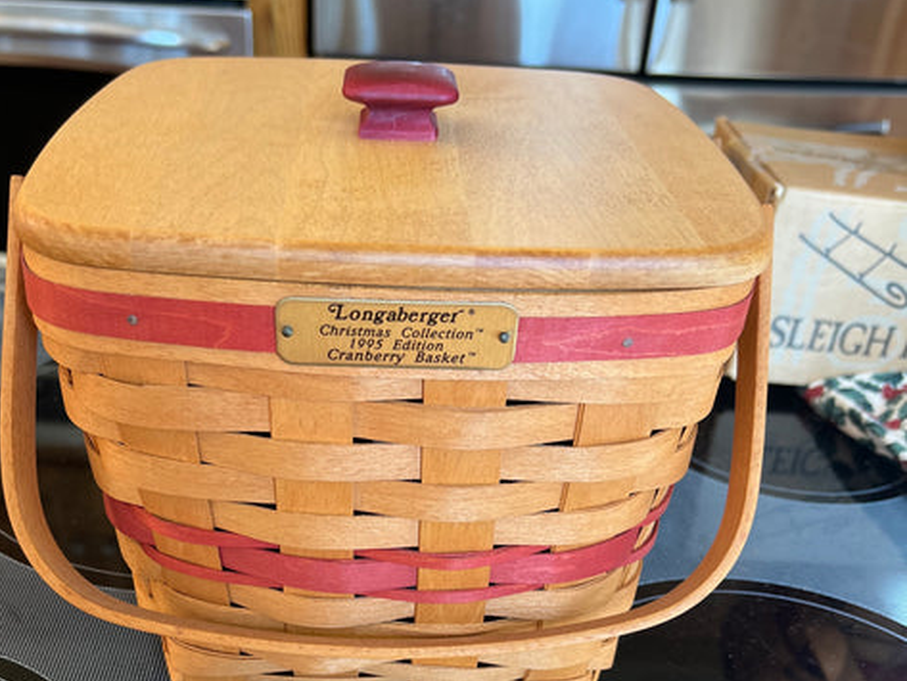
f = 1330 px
Query: If I'm looking through this camera, how far away is the wooden basket lid?
A. 202.5 cm
B. 34.9 cm
C. 62.8 cm
D. 112.8 cm
Result: B
Query: Can you tell if the brass nameplate is more than 80 cm away from the camera?
A. No
B. Yes
Result: A
Query: Now determine: the basket side handle @ (323, 643) or the woven wooden basket, which is farther from the camera?
A. the basket side handle
B. the woven wooden basket
Result: A
Query: If you measured from the camera, would the point at (497, 267) or the point at (758, 651) be closer?
A. the point at (497, 267)
B. the point at (758, 651)
Result: A
Query: If I'm looking through this camera, how far away is the point at (257, 221)?
A. 13.8 cm
B. 21.6 cm
C. 8.9 cm
D. 33.6 cm
Result: D
